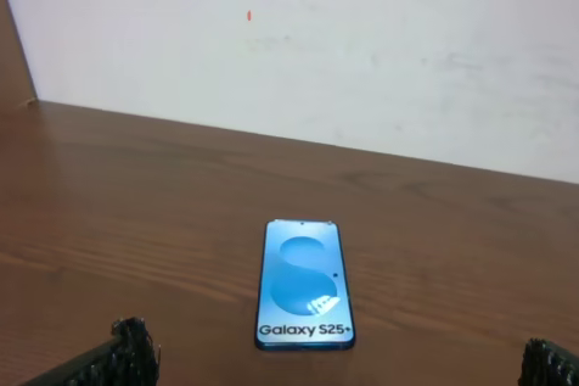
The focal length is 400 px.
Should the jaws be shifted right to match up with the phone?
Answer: no
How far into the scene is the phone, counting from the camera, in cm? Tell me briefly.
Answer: The phone has a depth from the camera of 31.5 centimetres.
